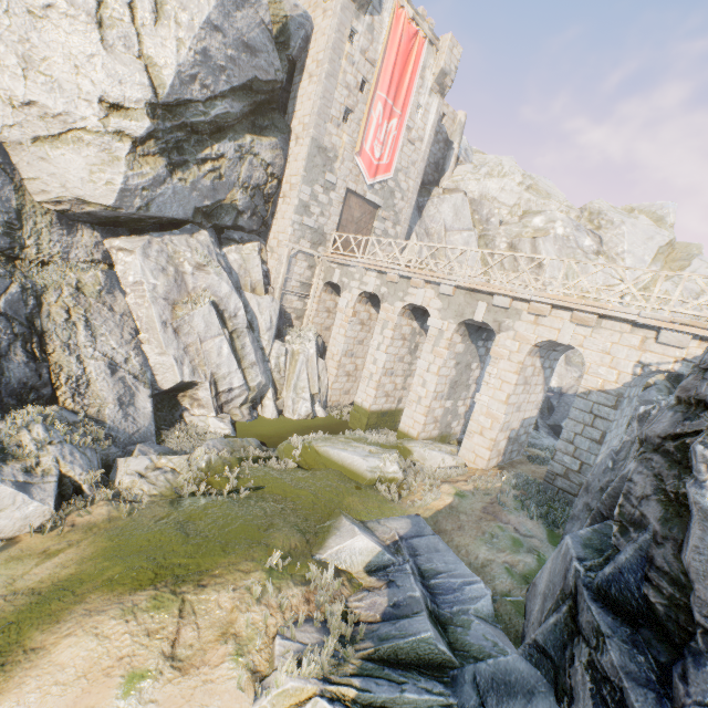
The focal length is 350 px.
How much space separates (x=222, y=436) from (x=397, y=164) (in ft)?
62.8

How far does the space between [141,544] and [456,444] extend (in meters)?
13.7

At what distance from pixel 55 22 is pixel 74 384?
38.6 feet

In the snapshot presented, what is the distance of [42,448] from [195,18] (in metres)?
15.6

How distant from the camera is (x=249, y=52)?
15531mm

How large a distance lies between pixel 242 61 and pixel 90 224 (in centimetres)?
951

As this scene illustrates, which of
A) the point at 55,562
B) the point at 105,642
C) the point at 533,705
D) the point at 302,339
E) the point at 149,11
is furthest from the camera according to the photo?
the point at 302,339

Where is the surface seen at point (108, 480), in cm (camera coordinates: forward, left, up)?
(991, 686, -354)

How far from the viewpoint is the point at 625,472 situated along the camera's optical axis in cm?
598

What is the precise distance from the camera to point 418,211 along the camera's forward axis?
2733cm

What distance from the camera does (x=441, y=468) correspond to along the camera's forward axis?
530 inches

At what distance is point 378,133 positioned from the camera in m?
20.3

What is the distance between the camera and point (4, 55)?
1115 centimetres

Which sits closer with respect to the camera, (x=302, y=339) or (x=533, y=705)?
(x=533, y=705)

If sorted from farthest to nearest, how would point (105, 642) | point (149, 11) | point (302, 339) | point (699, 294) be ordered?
point (699, 294) → point (302, 339) → point (149, 11) → point (105, 642)

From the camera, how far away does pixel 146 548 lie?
720 centimetres

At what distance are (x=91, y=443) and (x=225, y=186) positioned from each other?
12203 millimetres

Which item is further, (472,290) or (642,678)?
(472,290)

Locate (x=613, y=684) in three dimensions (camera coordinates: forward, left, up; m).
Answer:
(3.45, -2.53, -3.22)

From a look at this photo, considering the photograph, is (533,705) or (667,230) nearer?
(533,705)

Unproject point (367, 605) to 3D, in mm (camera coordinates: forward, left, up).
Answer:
(6660, -260, -4735)

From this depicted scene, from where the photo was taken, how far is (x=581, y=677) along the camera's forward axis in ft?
13.0

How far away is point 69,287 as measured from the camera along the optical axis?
39.7 ft
